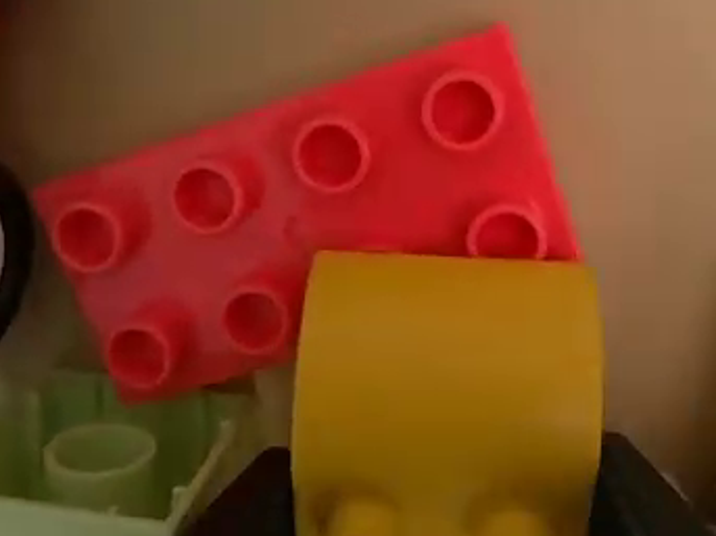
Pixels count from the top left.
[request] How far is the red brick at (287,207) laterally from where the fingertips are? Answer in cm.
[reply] Around 1.9 centimeters to the left.
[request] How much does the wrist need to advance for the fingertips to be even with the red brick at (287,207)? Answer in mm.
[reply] That'd be 18 millimeters.
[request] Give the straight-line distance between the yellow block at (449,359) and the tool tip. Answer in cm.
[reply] I estimate 2.0 centimeters.
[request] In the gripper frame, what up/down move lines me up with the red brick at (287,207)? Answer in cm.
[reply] Move the gripper 2.7 centimeters up.
